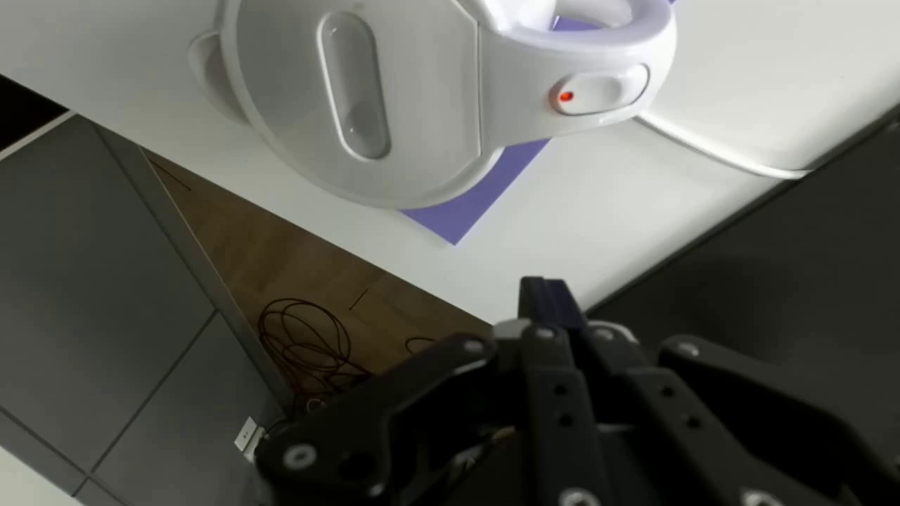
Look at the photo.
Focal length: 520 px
The real-world width of the switch at <605, 90> is close to 0.016 m.
